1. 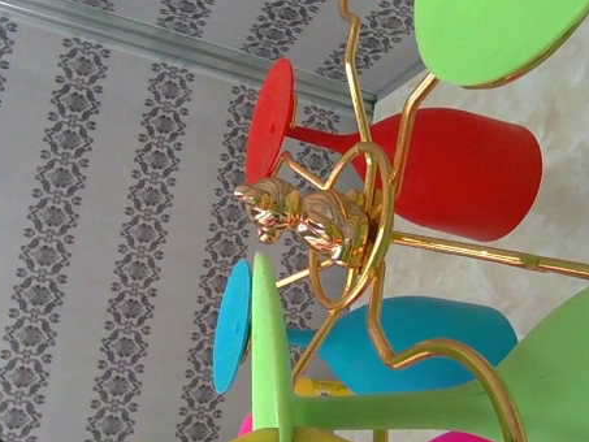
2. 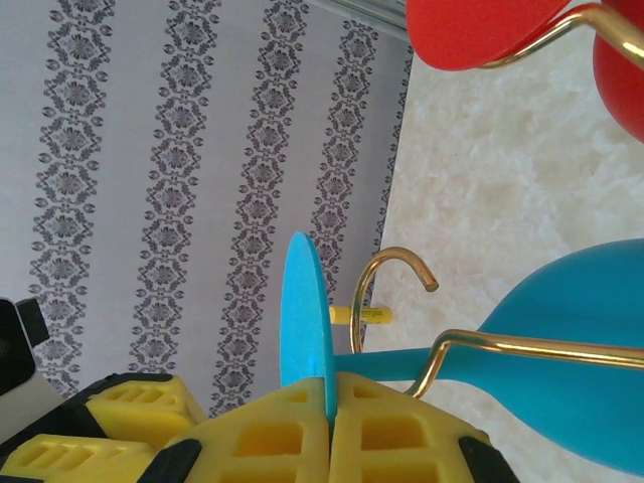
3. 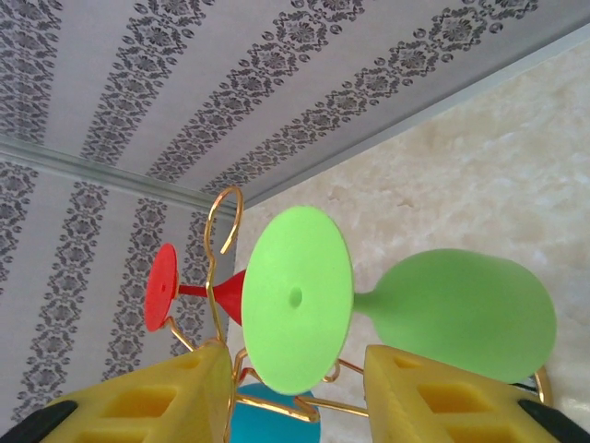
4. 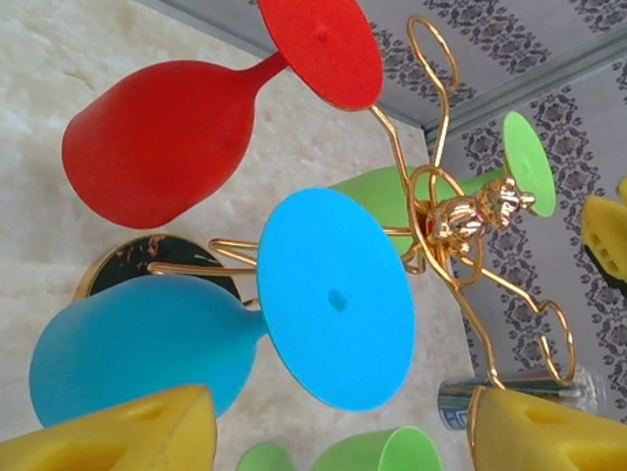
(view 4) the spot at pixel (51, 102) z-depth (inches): 18
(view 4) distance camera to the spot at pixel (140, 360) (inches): 9
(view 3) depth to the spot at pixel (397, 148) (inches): 21
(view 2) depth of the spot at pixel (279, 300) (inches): 27
